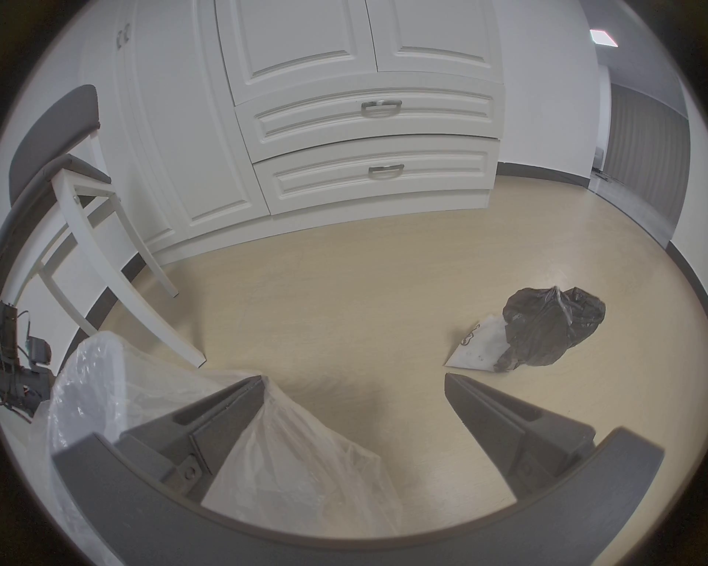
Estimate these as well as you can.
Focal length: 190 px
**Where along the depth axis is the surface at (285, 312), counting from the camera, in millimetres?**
384mm

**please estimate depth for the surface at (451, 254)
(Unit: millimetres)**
444mm

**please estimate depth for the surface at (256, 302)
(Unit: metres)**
0.420m

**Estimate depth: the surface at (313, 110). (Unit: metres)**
0.389m

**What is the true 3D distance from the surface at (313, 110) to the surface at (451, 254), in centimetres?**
52.2cm

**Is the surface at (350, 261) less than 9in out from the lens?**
nope

